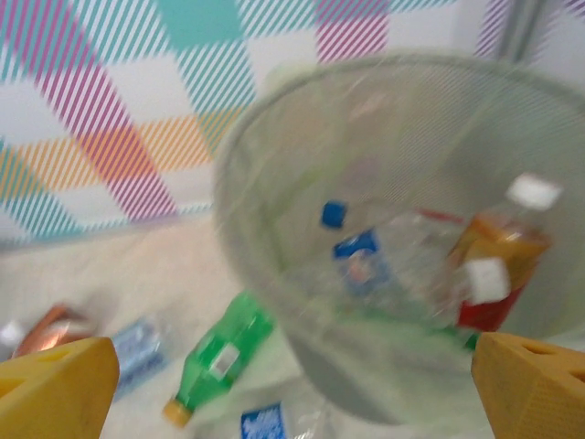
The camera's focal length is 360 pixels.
Which half of the photo should I crop off to keep the small bottle at [506, 230], right or left?
Left
If this image loads line by line from the bottom up, which of the small bottle at [506, 230] or the green bottle at [220, 357] appears on screen first?
The green bottle
If the image is cropped to the columns between its right edge and the green bottle at [220, 357]'s center, is the small bottle at [506, 230]'s center inside the crop?
Yes
If objects are stored in an array ordered by image column, with index 0 at the left, which gets index 0: the green bottle at [220, 357] or the white cap at [537, 194]?
The green bottle
